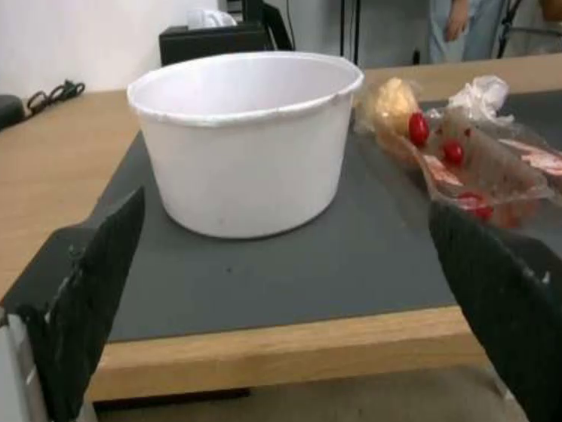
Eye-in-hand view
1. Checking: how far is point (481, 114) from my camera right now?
It's 51.1 centimetres away.
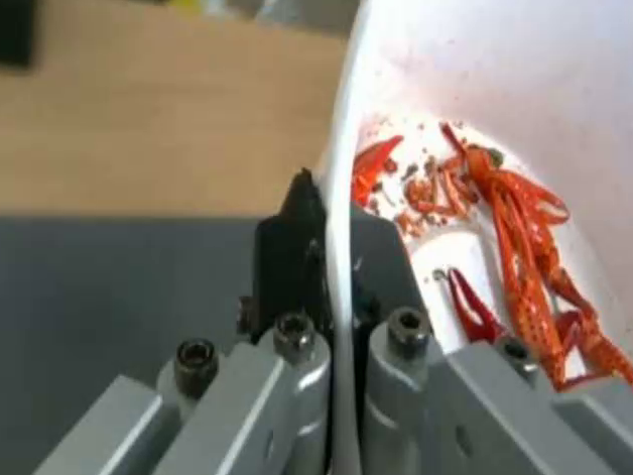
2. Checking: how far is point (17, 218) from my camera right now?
It's 44.1 centimetres away.
